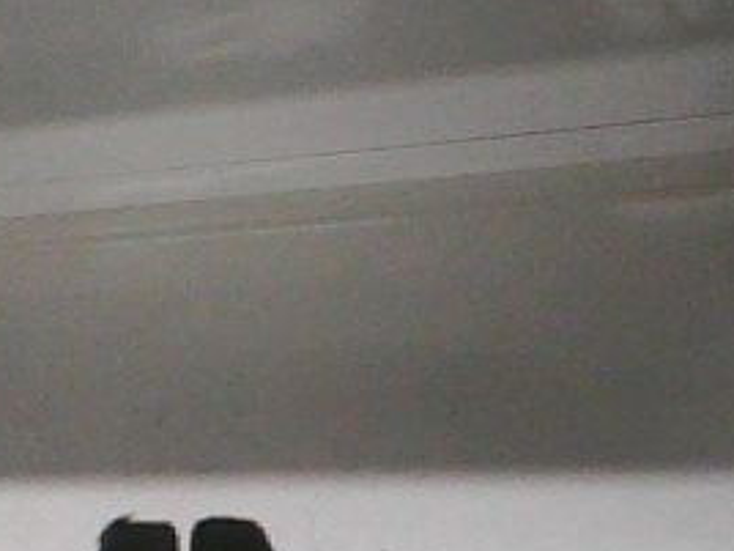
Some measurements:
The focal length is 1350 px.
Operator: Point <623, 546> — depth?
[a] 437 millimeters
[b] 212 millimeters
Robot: [a] 437 millimeters
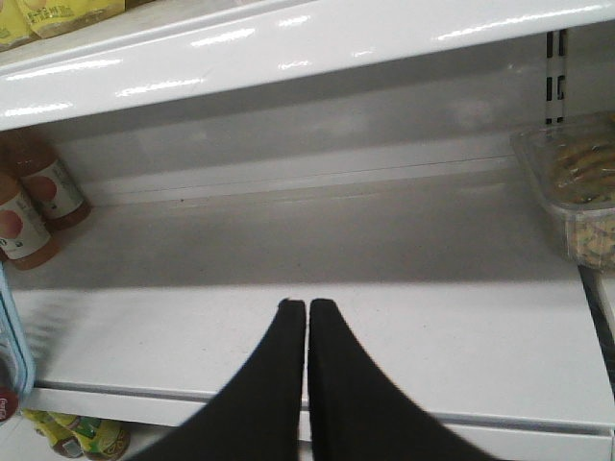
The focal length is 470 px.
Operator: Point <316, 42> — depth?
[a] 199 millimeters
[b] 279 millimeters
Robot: [a] 199 millimeters
